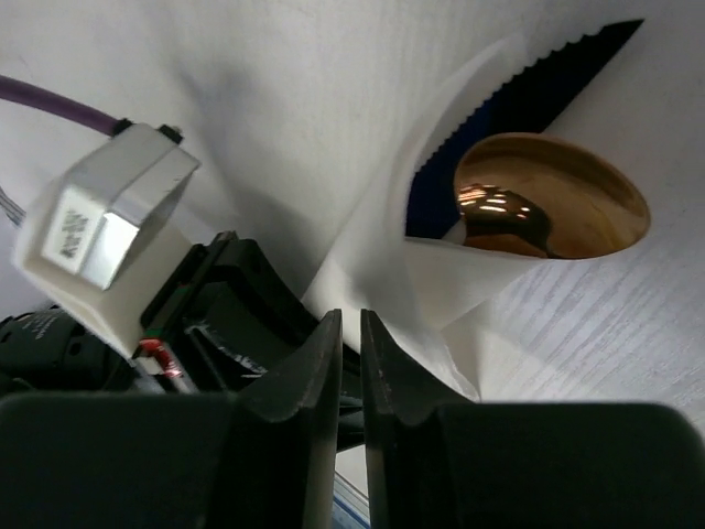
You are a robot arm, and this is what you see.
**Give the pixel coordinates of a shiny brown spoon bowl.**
[551, 198]

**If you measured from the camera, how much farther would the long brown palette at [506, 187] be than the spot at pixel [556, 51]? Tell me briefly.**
I can't spot any long brown palette.

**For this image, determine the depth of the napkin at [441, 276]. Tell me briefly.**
131 millimetres.

